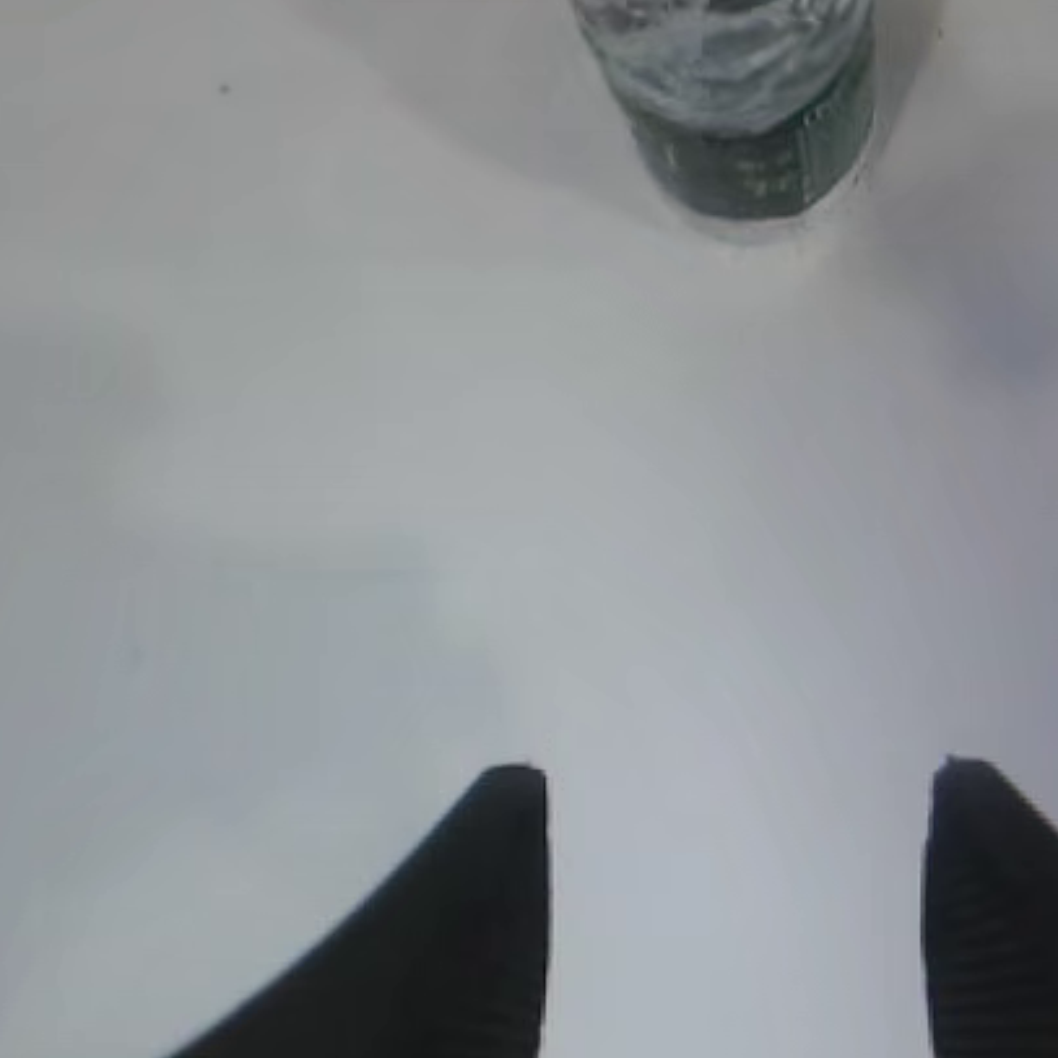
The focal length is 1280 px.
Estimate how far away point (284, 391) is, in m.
0.35
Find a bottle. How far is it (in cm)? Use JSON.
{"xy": [734, 68], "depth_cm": 23.6}
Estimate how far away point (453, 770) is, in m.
0.33
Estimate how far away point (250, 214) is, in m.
0.36
